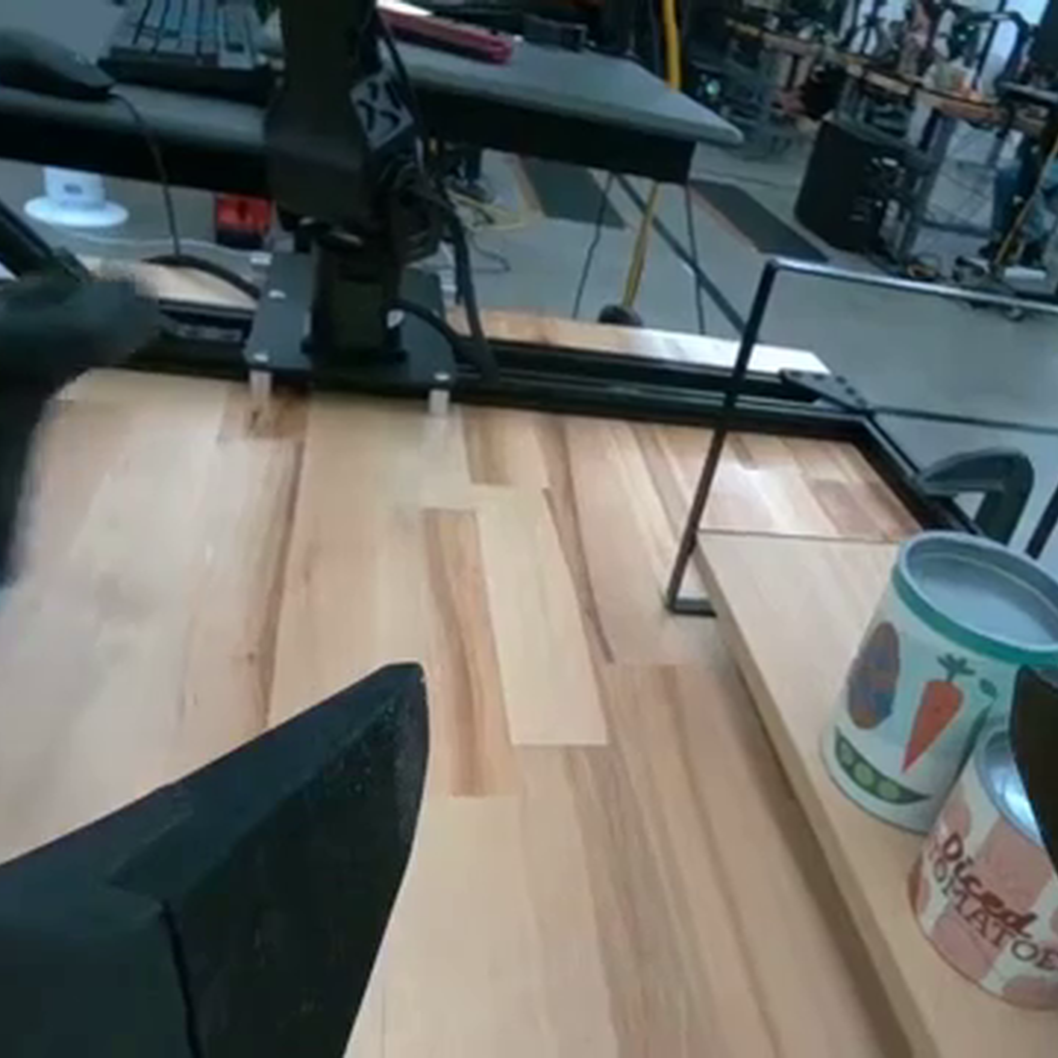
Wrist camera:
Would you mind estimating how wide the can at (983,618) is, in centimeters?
4.9cm.
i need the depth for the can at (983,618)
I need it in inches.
12.1in.
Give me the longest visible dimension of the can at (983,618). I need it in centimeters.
10.4cm.
